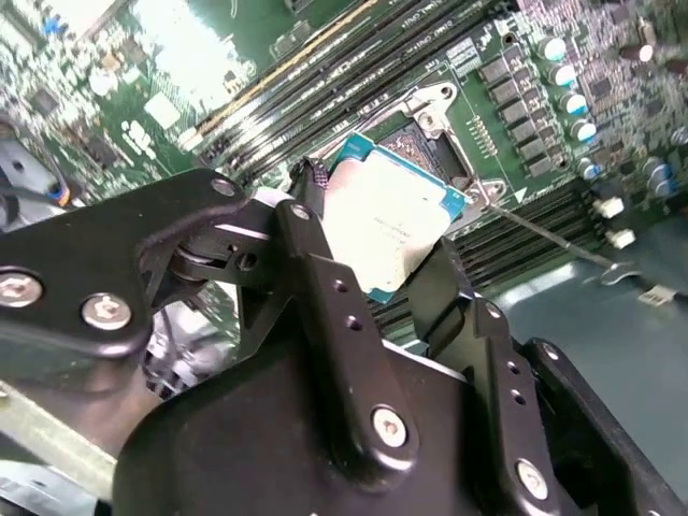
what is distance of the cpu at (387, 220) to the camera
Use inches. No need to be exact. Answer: 6
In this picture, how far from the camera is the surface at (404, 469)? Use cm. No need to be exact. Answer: 6
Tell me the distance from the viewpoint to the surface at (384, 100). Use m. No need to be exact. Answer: 0.19
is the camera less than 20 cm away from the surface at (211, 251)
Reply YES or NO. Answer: YES
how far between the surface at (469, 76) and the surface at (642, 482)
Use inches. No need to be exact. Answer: 6
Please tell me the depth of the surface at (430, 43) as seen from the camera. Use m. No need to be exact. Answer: 0.18
